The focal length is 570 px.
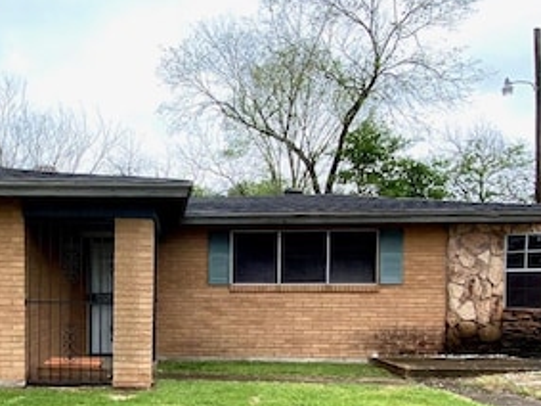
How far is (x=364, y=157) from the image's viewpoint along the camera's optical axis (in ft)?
76.6

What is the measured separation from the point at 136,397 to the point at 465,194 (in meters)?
25.2

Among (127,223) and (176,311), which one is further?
(176,311)

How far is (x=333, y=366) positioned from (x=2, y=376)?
5312 mm

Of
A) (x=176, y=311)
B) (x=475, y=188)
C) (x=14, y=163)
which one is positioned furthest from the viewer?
(x=475, y=188)

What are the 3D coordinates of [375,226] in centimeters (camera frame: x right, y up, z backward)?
(164, -44, -1017)

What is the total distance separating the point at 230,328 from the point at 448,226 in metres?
3.99

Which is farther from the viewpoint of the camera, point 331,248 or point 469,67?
point 469,67

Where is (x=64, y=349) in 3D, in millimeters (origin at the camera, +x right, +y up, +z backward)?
(-3420, -2435, -8904)

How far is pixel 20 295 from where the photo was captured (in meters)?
6.26

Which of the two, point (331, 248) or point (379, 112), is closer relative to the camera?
point (331, 248)

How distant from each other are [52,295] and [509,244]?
7.56 meters

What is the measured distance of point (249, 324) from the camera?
983 centimetres

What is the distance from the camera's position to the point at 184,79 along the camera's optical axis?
2311 centimetres

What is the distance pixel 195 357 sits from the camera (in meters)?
9.63

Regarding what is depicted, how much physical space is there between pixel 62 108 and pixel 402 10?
13137 millimetres

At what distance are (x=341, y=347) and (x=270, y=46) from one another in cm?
1567

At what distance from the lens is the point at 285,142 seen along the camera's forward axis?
2398cm

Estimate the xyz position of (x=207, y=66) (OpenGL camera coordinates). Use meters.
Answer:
(-2.62, 5.32, -23.28)

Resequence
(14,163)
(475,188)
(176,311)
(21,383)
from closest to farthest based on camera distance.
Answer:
(21,383) → (176,311) → (14,163) → (475,188)

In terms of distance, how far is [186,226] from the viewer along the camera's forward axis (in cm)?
984

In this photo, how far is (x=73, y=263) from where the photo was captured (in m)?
9.55

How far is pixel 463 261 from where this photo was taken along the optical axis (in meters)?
10.5
